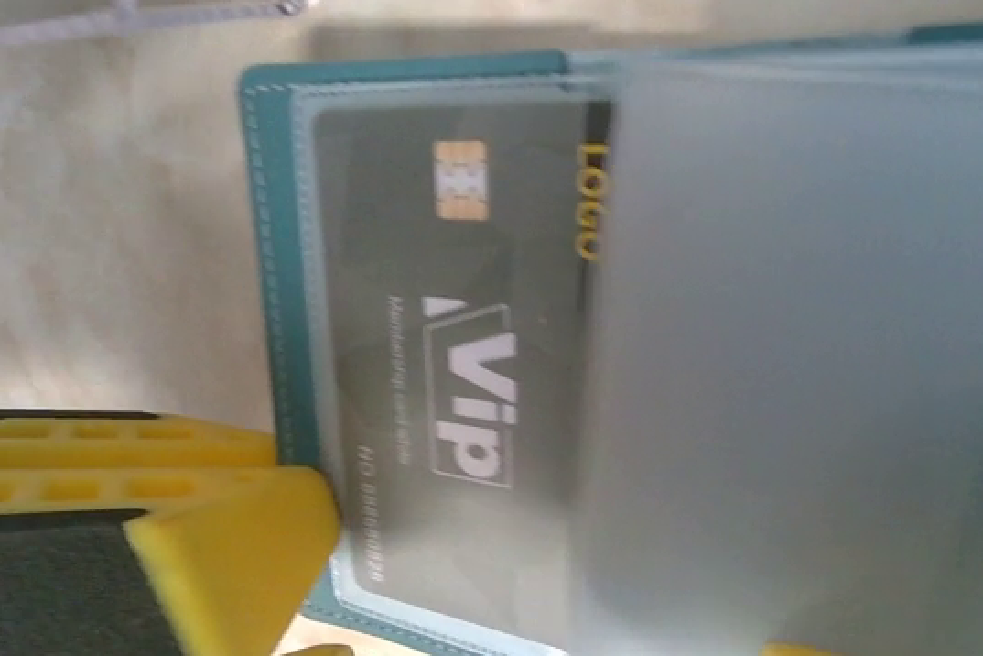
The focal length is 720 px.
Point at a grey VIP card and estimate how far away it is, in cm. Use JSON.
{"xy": [462, 211], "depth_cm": 10.7}
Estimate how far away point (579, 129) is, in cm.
9.4
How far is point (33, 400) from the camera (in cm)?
24.5
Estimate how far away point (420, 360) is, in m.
0.120
